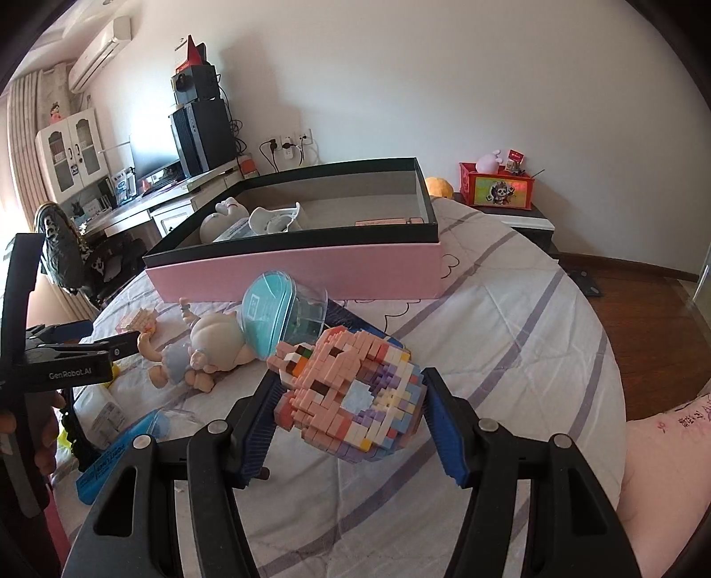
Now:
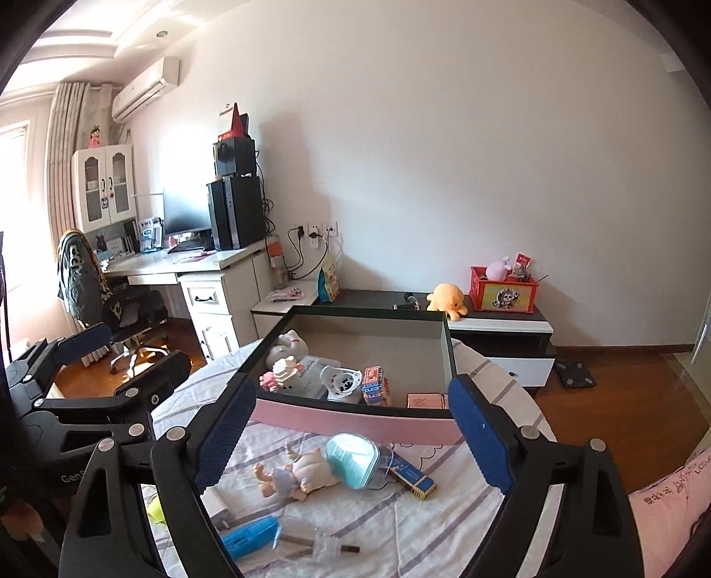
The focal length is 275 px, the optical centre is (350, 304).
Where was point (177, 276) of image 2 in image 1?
[149, 212]
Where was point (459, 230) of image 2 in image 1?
[442, 126]
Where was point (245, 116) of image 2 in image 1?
[202, 45]
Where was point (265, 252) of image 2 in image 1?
[238, 171]
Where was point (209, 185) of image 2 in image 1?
[171, 116]
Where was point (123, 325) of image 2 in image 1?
[107, 279]
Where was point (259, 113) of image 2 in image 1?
[218, 42]
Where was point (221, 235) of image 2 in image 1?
[189, 162]
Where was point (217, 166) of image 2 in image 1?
[178, 96]
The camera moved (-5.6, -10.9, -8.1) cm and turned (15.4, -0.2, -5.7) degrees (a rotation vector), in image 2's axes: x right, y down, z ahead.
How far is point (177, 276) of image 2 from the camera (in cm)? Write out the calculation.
In image 1: (149, 212)
Lens distortion: too large to triangulate
Estimated depth ≈ 117.1 cm
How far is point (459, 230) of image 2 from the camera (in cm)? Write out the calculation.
In image 1: (442, 126)
Lens distortion: too large to triangulate
Estimated depth ≈ 131.3 cm
